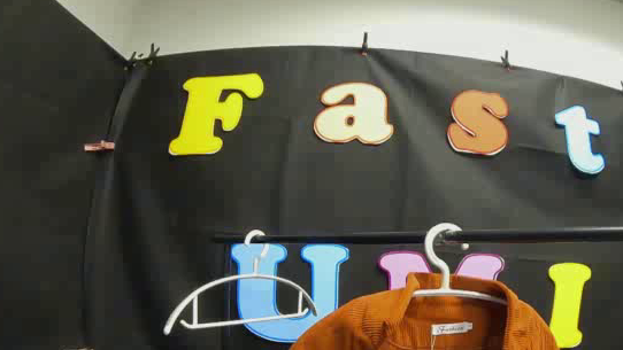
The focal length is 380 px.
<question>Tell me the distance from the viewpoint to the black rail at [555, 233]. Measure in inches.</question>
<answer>Roughly 13.6 inches</answer>
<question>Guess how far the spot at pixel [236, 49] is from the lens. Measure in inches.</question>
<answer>Roughly 49.9 inches</answer>
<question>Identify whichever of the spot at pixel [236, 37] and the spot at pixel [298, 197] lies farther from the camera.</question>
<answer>The spot at pixel [236, 37]</answer>
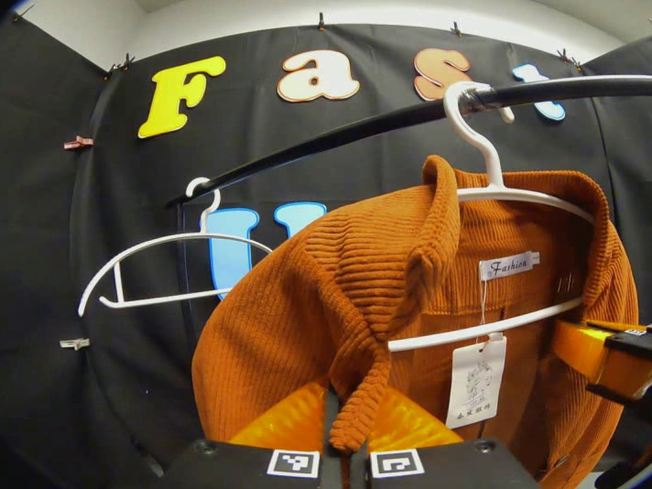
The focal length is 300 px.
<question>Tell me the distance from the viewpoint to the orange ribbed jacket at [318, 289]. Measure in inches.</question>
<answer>Roughly 4.8 inches</answer>
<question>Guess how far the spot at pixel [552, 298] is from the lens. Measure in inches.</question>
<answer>Roughly 7.4 inches</answer>
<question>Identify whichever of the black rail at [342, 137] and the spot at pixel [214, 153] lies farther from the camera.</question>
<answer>The spot at pixel [214, 153]</answer>
